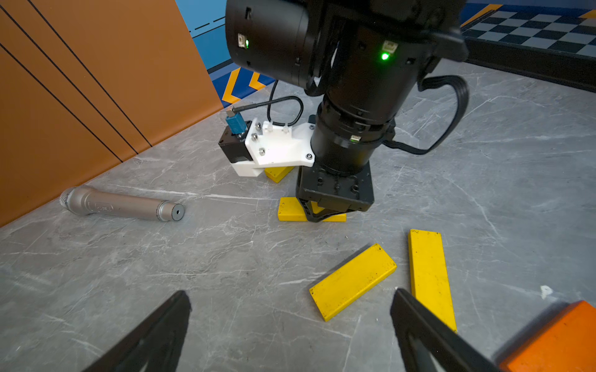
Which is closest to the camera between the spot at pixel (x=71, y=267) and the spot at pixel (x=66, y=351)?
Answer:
spot at pixel (x=66, y=351)
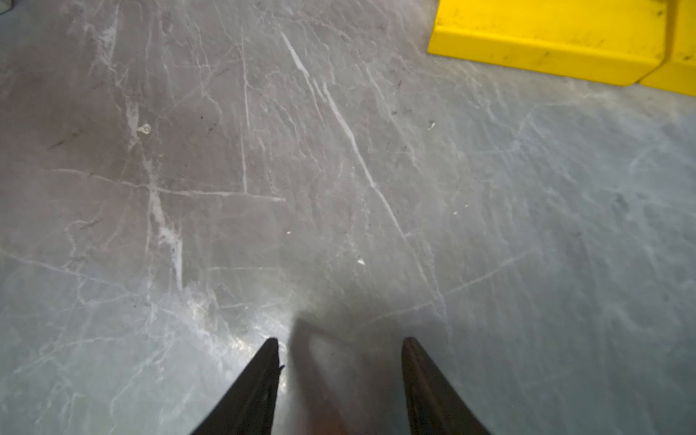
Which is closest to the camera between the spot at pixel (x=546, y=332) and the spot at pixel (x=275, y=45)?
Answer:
spot at pixel (x=546, y=332)
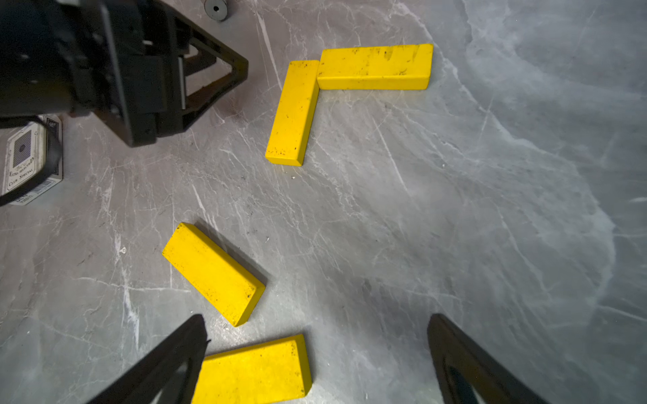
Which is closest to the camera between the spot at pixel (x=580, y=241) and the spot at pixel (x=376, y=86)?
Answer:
spot at pixel (x=580, y=241)
